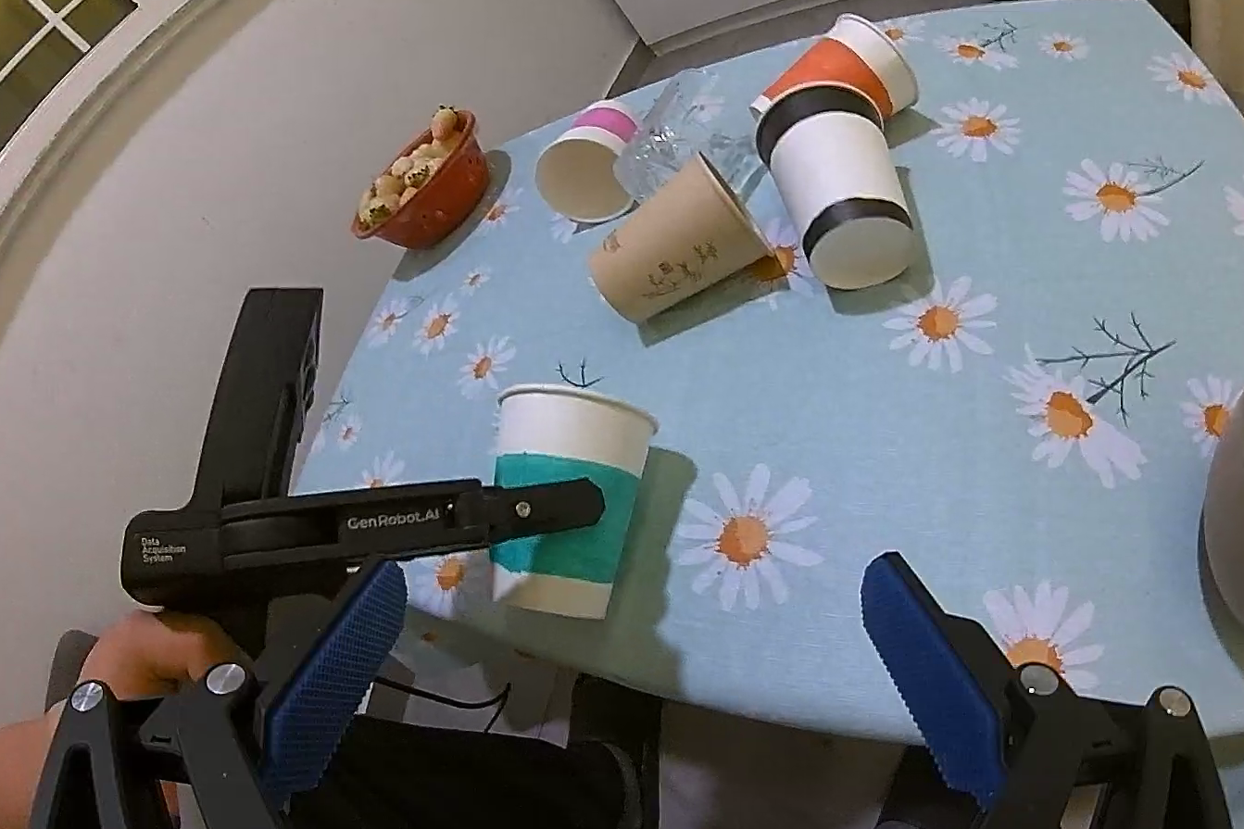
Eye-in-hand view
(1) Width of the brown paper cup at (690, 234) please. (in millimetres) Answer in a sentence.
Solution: The estimated width of the brown paper cup at (690, 234) is 56 millimeters.
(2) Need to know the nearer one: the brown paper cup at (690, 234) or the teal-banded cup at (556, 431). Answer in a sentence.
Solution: In the depth comparison of the brown paper cup at (690, 234) and the teal-banded cup at (556, 431), the closer one is the teal-banded cup.
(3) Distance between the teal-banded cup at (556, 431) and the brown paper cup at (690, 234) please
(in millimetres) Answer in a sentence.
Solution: The teal-banded cup at (556, 431) and the brown paper cup at (690, 234) sit about 122 millimeters from each other.
